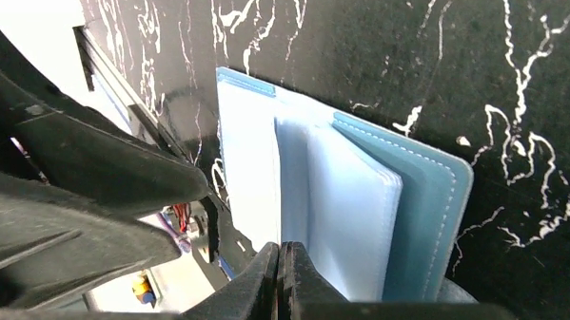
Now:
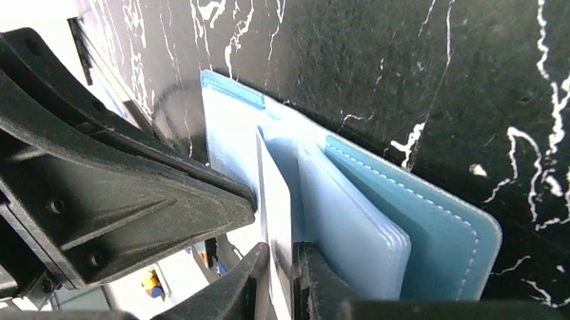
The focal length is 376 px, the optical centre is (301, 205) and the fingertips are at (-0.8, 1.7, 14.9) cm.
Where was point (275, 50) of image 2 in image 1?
[293, 52]
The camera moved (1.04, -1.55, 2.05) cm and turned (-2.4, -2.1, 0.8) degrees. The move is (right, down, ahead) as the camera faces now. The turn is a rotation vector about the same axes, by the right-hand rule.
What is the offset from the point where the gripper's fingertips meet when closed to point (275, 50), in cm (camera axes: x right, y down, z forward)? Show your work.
Same point in image 1: (293, 52)
Lens distortion: small
Corrected for the turn = (293, 52) rotated by (2.4, 2.1, -0.8) degrees = (304, 33)
Disparity in x = 304 - 275 = 29 px
Pixels from centre = 304 - 301 = 3 px
Depth = (focal length * move right - pixels from centre * move ahead) / disparity = (376 * 1.04 - 3 * 2.05) / 29 = (391.04 - 6.15) / 29 = 384.89 / 29 = 13.3 cm
Right of the camera = (x - centre x) * depth / focal length = (275 - 301) * 13.3 / 376 = -0.9 cm
Down from the camera = (y - centre y) * depth / focal length = (50 - 205) * 13.3 / 376 = -5.5 cm
Offset = (right, down, depth) - fingertips = (-0.9, -5.5, 13.3) - (-0.8, 1.7, 14.9) = (-0.1, -7.2, -1.6) cm
Between the fingers? no
